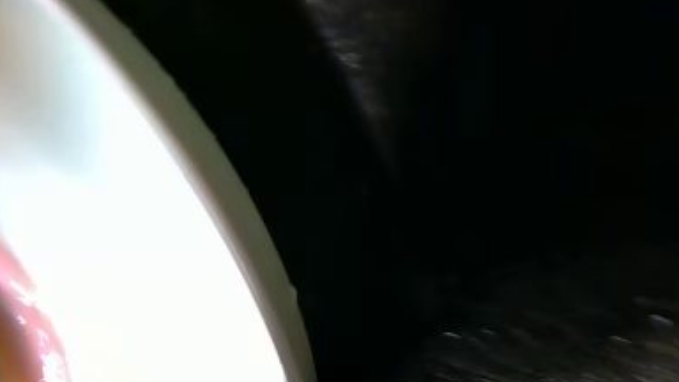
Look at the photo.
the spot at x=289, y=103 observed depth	8.1 cm
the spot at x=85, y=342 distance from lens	10.5 cm
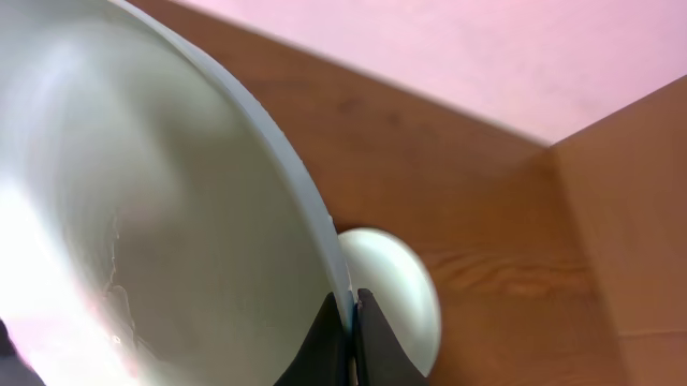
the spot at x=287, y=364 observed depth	12.4 cm
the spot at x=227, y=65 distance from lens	47.0 cm
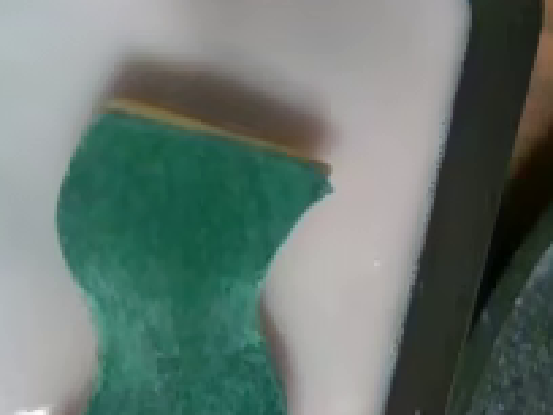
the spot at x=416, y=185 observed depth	25.8 cm
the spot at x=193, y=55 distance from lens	24.9 cm
